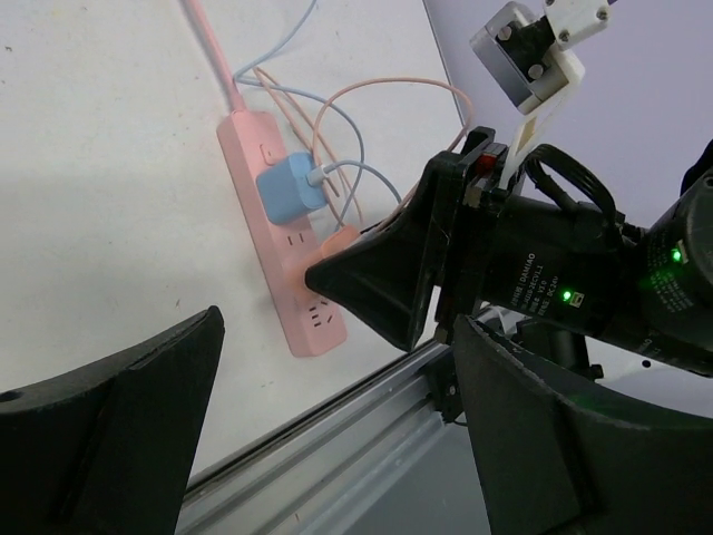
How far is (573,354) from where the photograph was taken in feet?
1.417

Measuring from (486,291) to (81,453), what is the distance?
0.176m

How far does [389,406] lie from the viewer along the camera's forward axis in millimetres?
427

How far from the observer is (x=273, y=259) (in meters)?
0.338

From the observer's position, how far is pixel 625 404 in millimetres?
77

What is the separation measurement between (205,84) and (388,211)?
0.232 meters

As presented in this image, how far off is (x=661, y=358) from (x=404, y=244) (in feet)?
0.399

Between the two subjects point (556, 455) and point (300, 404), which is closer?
point (556, 455)

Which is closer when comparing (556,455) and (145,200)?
(556,455)

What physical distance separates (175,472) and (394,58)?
598 mm

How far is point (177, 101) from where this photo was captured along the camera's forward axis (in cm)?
33.0

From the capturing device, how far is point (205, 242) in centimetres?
32.1

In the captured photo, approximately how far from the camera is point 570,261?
18.8 centimetres

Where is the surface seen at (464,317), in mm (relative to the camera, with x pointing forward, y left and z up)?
(139, -35, -15)

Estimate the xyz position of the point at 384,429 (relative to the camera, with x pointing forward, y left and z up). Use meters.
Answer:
(0.416, -0.029, -0.152)

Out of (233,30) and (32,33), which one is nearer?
(32,33)

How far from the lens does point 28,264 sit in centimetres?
23.8
